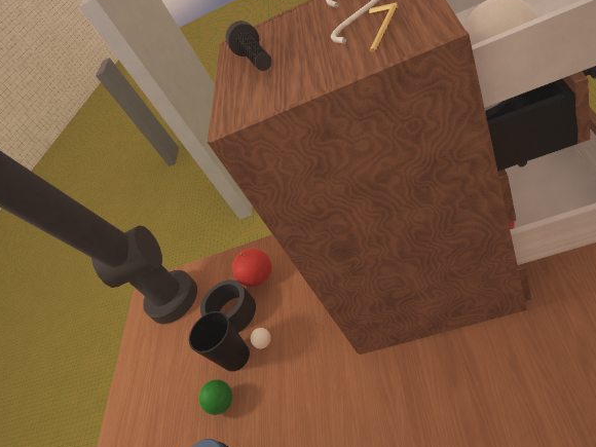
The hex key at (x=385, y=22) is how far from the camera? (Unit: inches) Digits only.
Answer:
20.1
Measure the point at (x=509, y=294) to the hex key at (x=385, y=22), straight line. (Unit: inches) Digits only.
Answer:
16.9
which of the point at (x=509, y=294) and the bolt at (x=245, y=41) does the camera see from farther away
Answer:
point at (x=509, y=294)
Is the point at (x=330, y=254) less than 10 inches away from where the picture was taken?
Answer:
No.
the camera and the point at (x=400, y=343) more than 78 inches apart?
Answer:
No.
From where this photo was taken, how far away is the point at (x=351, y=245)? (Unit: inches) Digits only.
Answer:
24.9
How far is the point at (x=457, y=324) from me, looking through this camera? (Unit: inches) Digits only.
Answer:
30.4
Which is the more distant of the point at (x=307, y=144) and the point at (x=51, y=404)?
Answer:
point at (x=51, y=404)
